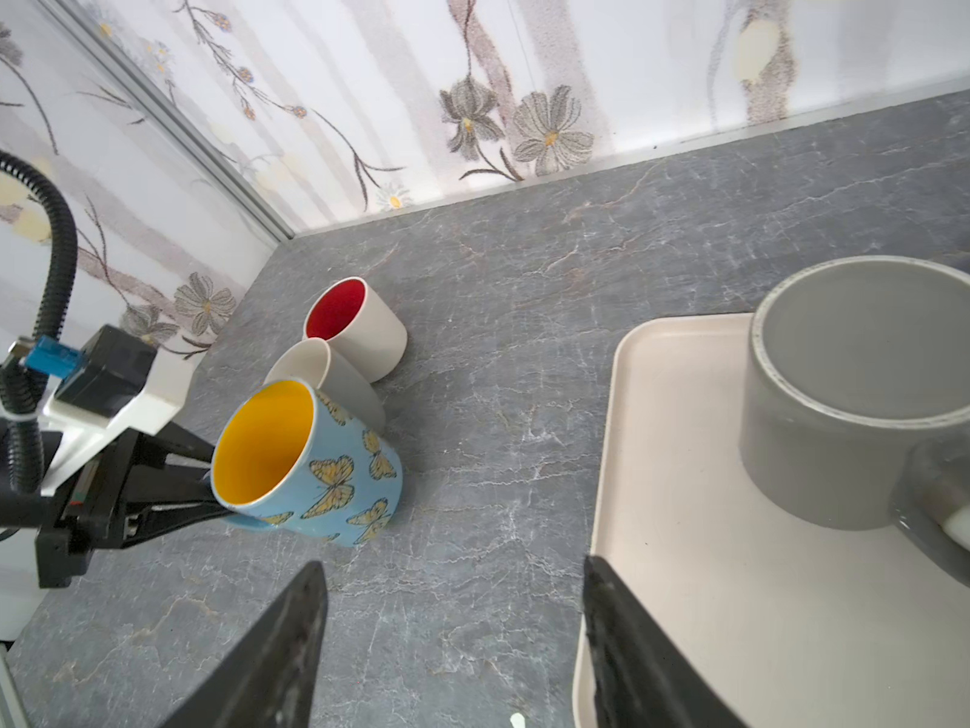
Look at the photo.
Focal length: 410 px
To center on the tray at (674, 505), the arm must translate right.
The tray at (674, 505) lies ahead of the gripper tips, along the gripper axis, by 5.0 inches.
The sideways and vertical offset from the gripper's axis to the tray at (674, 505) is 5.6 inches to the right and 4.4 inches down.
